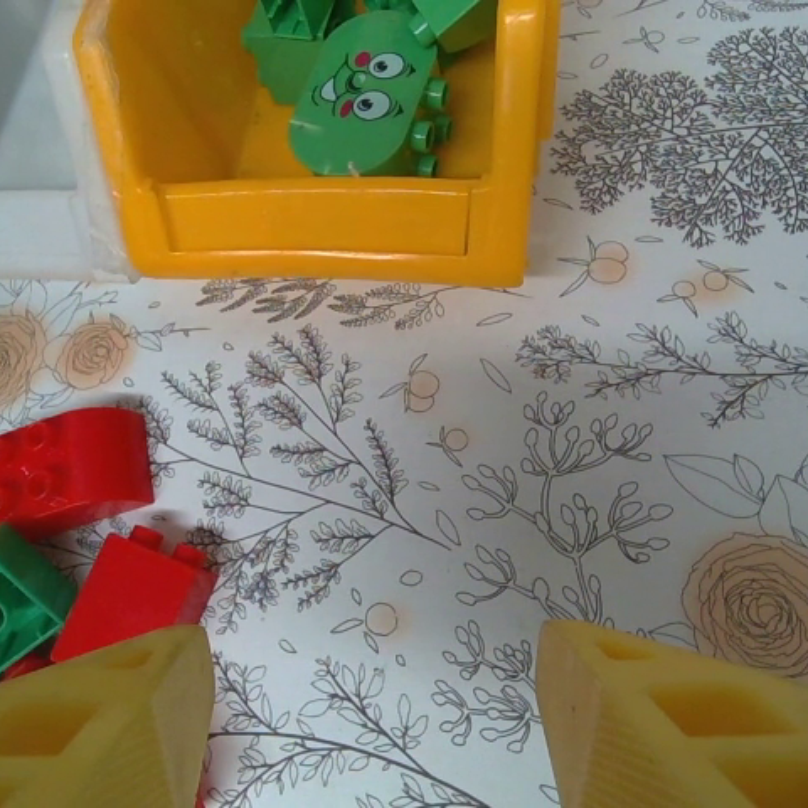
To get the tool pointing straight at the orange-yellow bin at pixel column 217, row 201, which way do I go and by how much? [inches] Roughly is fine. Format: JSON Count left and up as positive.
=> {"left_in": 2, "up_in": 2}
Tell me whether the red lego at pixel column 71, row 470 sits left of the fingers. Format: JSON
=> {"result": true}
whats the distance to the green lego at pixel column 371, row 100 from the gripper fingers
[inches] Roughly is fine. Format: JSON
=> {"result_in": 6}
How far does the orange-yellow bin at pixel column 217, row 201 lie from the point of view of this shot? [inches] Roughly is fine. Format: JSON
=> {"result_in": 7}
